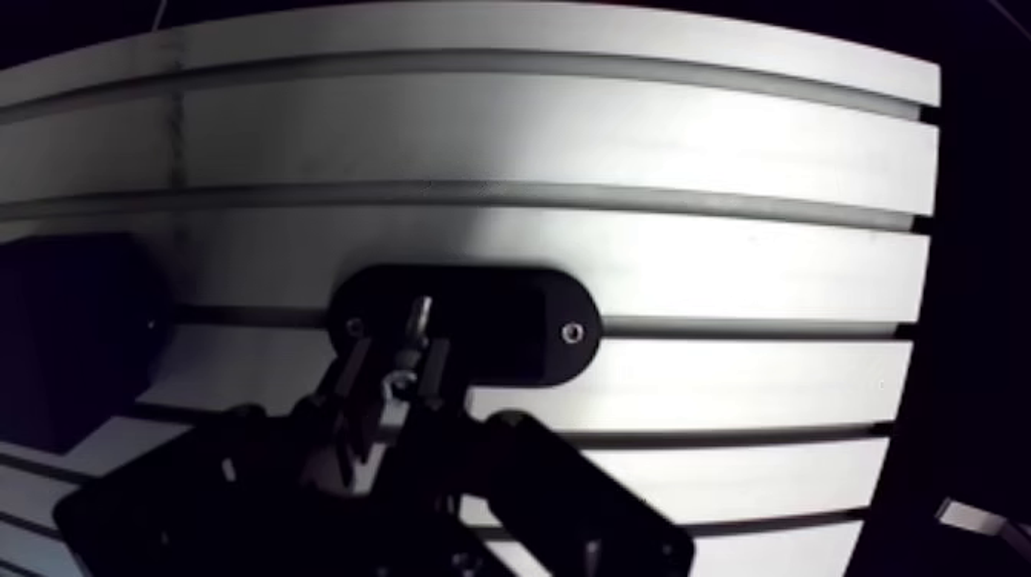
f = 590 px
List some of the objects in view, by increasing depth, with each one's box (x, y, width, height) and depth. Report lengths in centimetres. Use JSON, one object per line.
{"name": "black box", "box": [0, 233, 172, 220], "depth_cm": 18.8}
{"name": "black oval plate", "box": [327, 265, 274, 122], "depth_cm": 21.2}

